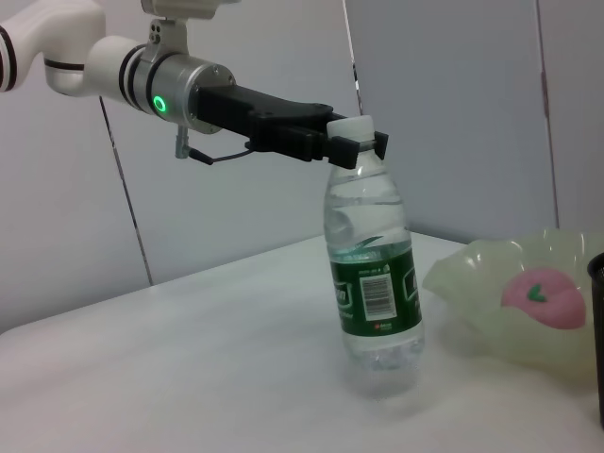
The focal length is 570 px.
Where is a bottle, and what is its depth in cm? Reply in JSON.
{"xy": [372, 284], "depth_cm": 39.8}
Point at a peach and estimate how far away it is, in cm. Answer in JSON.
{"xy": [544, 293], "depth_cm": 46.4}
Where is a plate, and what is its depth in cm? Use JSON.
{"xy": [472, 292], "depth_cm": 53.4}
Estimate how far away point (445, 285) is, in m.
0.512
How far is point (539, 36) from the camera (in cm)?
59.8
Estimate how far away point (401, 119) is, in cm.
86.7
